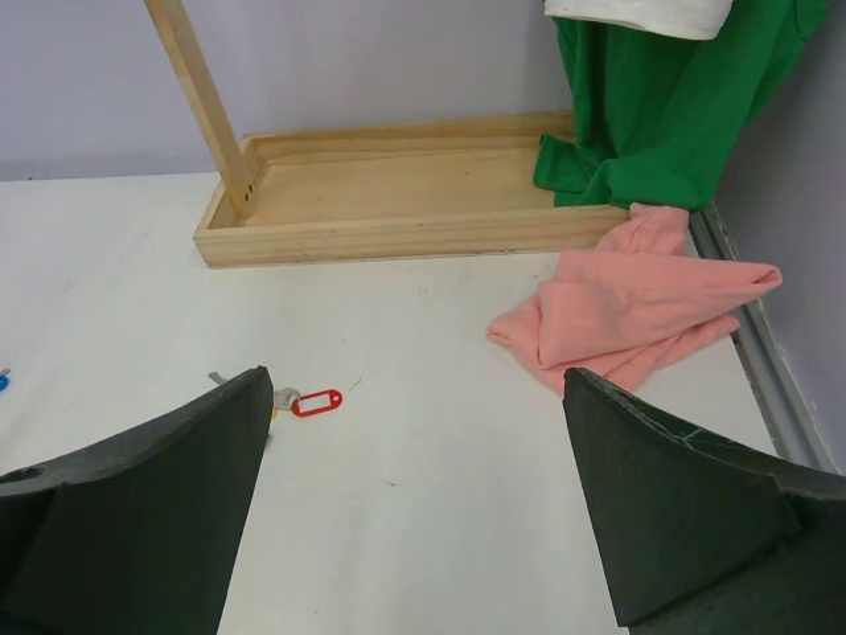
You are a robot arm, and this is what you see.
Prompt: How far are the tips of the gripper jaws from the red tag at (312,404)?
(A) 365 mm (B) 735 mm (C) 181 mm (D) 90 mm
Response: A

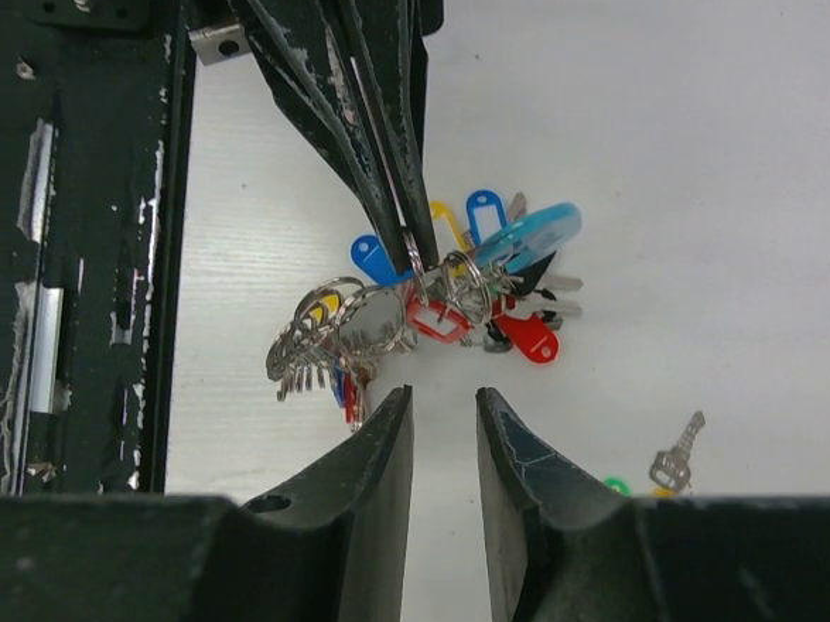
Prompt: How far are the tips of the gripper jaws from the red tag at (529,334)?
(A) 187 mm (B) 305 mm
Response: A

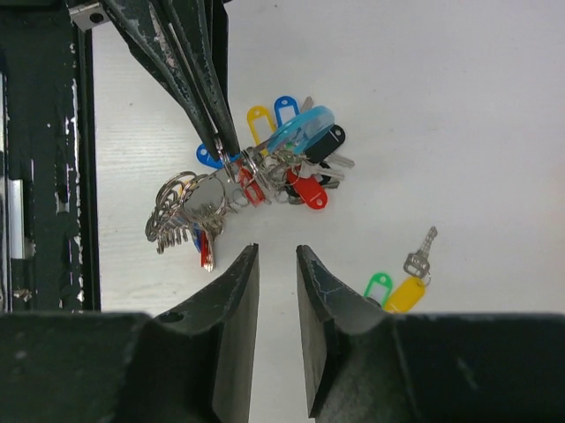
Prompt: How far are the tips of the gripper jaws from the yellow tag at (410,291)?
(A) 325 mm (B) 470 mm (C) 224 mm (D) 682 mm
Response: C

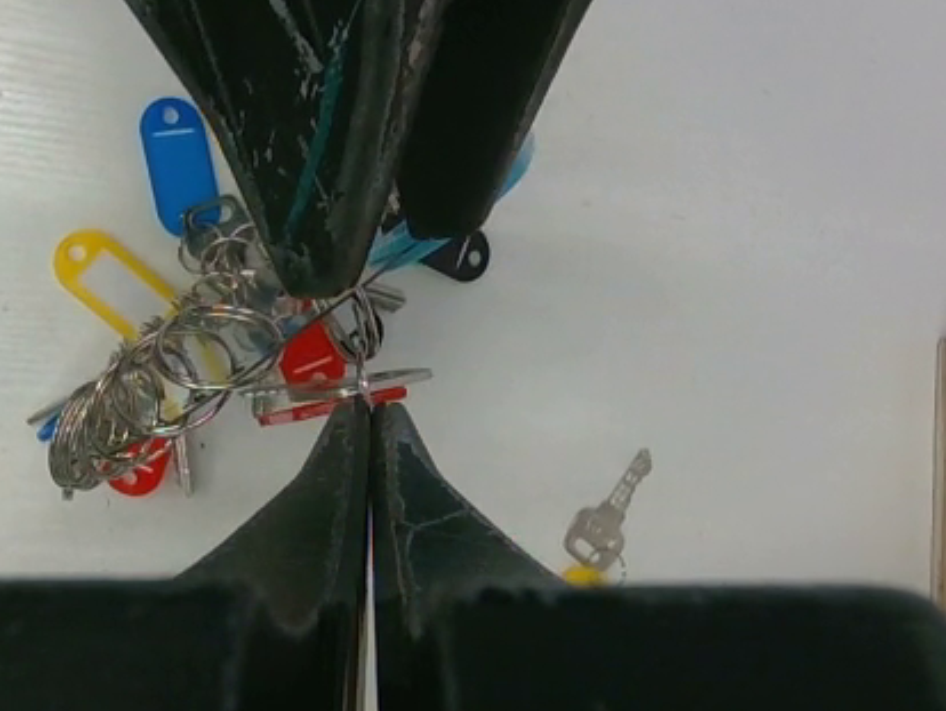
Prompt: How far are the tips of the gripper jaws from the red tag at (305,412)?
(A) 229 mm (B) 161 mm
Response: B

